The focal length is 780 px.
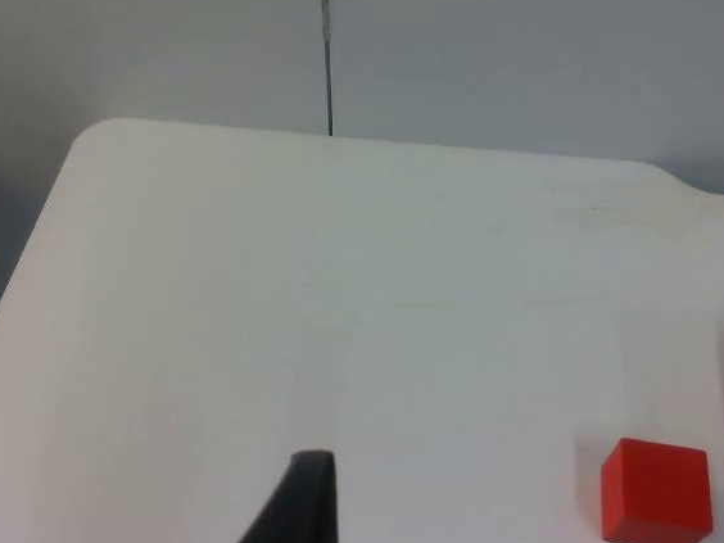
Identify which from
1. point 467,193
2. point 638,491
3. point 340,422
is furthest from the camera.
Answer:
point 467,193

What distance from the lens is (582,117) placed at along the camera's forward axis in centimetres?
64.4

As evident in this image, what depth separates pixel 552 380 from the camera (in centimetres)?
54.4

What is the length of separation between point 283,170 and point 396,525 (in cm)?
31.5

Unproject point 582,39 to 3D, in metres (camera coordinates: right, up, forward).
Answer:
(0.160, 0.169, 0.581)

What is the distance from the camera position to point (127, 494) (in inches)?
19.02

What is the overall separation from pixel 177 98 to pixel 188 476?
33.1 centimetres

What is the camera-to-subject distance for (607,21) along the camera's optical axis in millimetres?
567

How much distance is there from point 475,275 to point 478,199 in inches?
3.13

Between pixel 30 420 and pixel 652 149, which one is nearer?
pixel 30 420

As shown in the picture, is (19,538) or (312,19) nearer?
(19,538)

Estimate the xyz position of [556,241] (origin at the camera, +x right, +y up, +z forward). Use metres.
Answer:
(0.153, 0.023, 0.622)

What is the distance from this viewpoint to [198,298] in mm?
578

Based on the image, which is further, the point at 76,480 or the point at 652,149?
the point at 652,149

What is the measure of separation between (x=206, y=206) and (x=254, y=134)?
3.60 inches

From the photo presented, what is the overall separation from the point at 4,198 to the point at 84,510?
432 mm

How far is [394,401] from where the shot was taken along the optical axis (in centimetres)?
53.0

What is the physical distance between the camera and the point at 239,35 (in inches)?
23.96

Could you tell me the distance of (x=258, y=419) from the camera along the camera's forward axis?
0.518m

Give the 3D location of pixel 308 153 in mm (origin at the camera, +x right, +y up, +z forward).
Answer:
(-46, 101, 675)

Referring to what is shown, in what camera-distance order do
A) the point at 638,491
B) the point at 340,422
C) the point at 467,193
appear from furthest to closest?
the point at 467,193, the point at 340,422, the point at 638,491

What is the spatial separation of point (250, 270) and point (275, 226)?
0.047m

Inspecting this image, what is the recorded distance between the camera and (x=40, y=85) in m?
0.670
